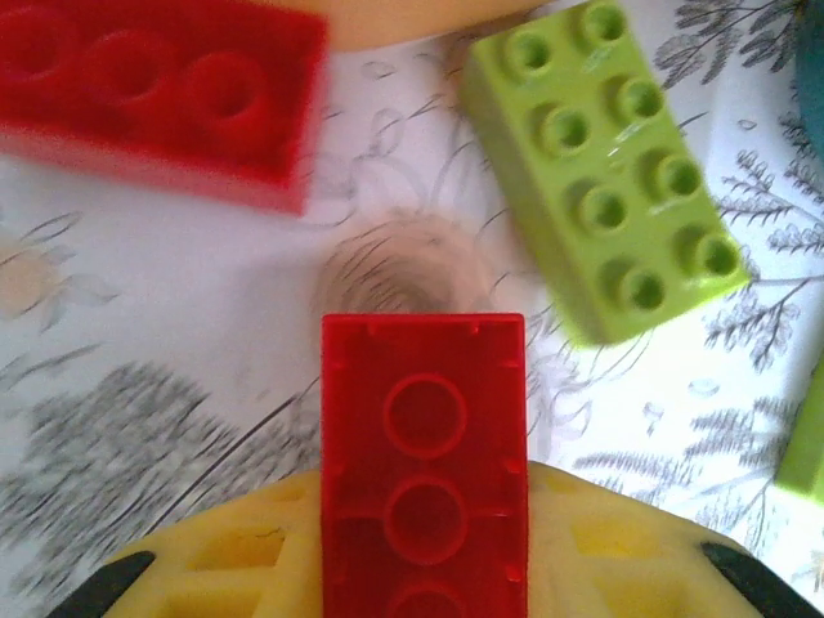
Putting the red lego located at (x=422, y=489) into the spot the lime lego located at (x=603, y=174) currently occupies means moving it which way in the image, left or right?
right
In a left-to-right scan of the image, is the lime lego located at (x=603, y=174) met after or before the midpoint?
after
